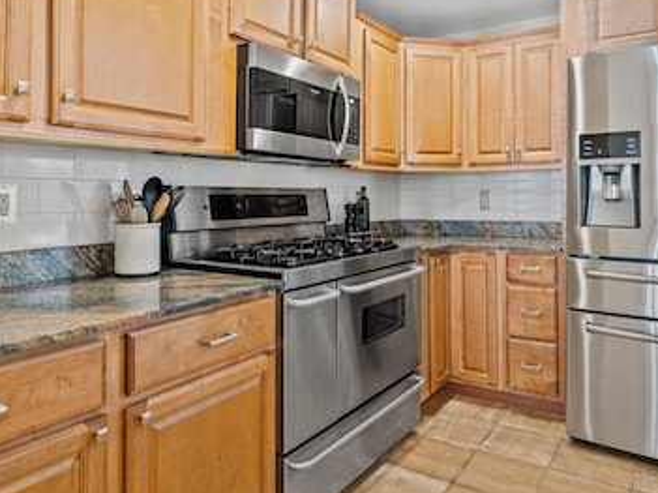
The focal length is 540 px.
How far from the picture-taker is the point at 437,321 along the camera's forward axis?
10.0 ft

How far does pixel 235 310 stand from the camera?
166 centimetres

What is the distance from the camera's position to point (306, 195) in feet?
9.59

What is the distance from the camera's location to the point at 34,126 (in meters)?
1.49

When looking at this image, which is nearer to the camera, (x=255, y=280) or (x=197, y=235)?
(x=255, y=280)

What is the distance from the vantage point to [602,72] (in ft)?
7.63

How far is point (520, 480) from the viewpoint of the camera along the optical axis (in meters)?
2.30

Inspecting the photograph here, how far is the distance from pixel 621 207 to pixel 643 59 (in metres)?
0.66

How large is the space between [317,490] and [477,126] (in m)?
2.24

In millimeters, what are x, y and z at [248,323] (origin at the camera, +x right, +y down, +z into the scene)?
(-243, 229, 1704)

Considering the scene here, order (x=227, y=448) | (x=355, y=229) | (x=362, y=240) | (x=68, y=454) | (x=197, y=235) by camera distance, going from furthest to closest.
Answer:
(x=355, y=229) > (x=362, y=240) > (x=197, y=235) > (x=227, y=448) > (x=68, y=454)

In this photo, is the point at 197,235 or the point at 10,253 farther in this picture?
the point at 197,235

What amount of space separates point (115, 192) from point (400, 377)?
147cm

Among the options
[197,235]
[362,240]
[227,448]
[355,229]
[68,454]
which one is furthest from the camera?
[355,229]

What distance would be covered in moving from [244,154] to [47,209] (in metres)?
0.73

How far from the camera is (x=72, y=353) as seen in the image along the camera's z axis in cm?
125

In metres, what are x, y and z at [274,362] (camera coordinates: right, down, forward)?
(-0.17, 0.37, 1.83)

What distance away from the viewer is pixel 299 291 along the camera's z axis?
1.88 meters

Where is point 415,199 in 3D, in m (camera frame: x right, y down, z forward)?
(0.62, -0.34, 3.78)

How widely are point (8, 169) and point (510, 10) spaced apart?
2874 mm

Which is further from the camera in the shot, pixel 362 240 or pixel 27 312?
pixel 362 240

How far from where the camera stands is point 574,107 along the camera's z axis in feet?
7.93

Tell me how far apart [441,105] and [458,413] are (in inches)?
71.3
